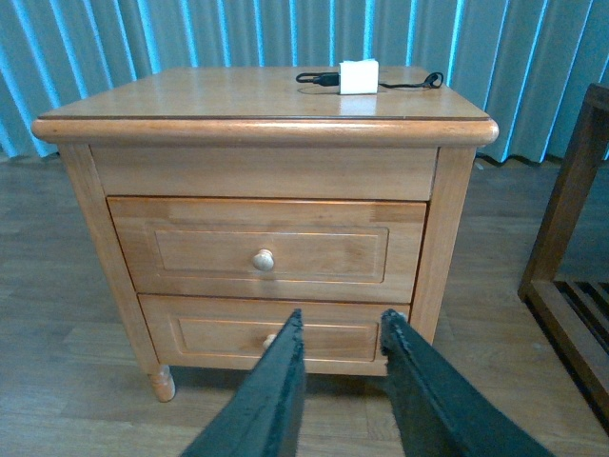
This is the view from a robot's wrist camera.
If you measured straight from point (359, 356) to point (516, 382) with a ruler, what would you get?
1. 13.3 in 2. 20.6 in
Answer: 1
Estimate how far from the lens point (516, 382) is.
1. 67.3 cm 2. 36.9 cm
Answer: 1
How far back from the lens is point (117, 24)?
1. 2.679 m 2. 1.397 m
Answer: 2
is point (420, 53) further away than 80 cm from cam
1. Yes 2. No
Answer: 1
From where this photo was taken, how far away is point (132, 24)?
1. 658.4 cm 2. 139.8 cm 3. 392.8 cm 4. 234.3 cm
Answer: 2
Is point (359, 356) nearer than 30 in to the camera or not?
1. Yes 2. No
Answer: 1
